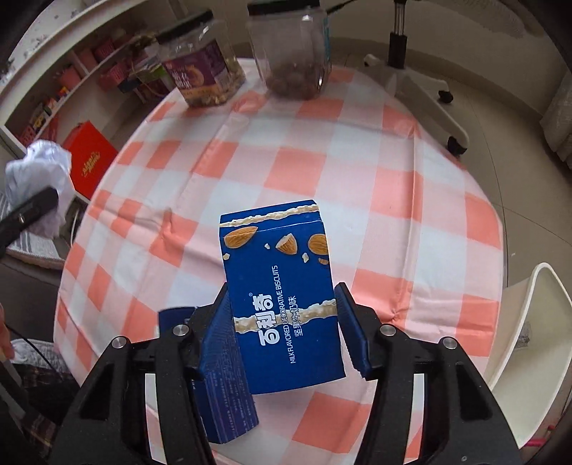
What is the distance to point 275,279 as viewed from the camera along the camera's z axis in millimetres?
109

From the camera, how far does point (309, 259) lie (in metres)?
0.111

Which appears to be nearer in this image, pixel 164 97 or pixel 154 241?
pixel 154 241

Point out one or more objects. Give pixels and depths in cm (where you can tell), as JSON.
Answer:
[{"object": "white bin", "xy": [518, 322]}, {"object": "biscuit box", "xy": [282, 297], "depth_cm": 10.8}]

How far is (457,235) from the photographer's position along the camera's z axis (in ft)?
0.565

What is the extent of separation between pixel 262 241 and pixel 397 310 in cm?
13.2

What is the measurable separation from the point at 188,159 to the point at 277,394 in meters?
0.298

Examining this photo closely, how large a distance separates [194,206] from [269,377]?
7.93 inches

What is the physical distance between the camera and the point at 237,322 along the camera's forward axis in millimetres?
105

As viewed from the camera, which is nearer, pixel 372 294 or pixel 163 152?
pixel 372 294

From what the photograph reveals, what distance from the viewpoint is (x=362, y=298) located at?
0.564ft

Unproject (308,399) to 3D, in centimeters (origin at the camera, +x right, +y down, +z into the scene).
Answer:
(1.9, 14.0, 14.7)

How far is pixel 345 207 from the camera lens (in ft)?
0.676

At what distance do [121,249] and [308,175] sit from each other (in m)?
0.265

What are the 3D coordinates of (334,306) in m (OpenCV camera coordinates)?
(0.025, 0.037, 0.107)

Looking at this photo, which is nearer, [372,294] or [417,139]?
[372,294]

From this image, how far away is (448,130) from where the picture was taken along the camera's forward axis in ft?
1.468

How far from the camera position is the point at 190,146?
0.932 ft
